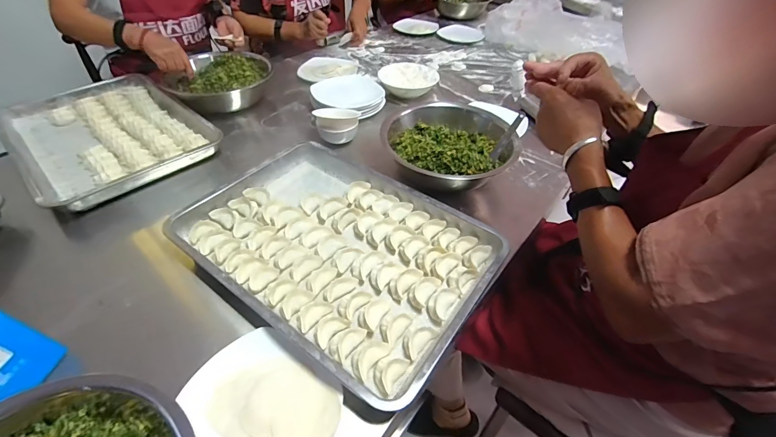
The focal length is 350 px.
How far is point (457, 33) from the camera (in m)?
1.42
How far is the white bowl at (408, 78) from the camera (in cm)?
104.1
